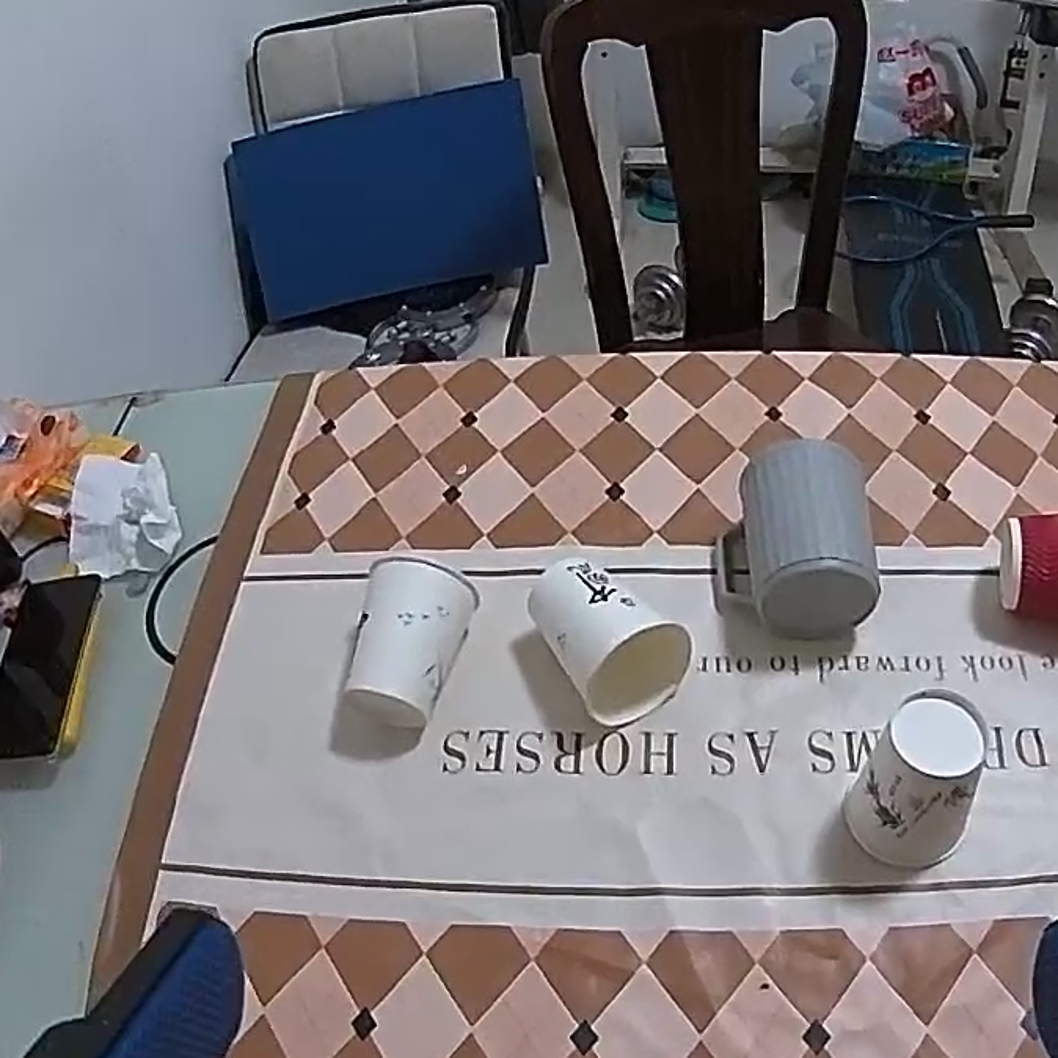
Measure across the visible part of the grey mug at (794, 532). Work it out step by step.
True span ≈ 12.9 cm
Edge pixels: (783, 443), (809, 641)
Span in the image = √((809 - 783)² + (641 - 443)²) = 200 px
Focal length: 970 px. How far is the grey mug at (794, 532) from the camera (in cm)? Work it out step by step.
Depth = focal length · true span / span in the image = 970 · 12.9 / 200 = 62.6 cm
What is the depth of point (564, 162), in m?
1.120
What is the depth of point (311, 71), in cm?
126.4
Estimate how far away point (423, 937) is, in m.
0.517
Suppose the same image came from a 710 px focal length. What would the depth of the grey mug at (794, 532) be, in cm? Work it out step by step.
Depth = focal length · true span / span in the image = 710 · 12.9 / 200 = 45.8 cm
